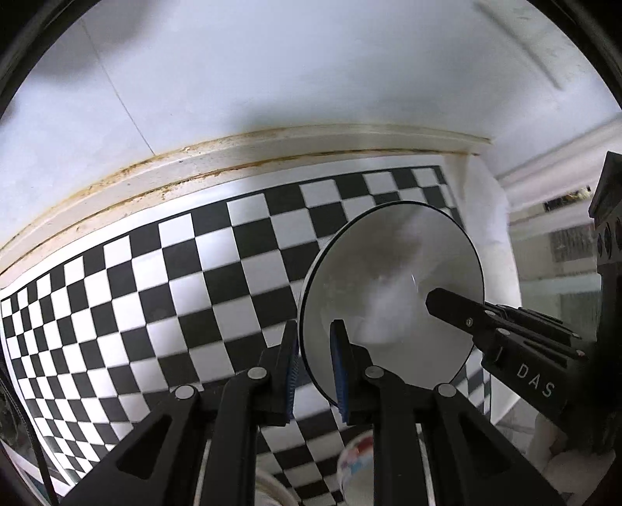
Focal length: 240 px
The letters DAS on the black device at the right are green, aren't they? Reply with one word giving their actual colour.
White
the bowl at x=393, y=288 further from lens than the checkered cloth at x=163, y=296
Nope.
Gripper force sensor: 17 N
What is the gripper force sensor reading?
17 N
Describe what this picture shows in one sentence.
A wide-angle view shows black gripper jaws in front of a round, pale dish with a dark rim, over a black and white checkered surface bordered by a stained ledge.
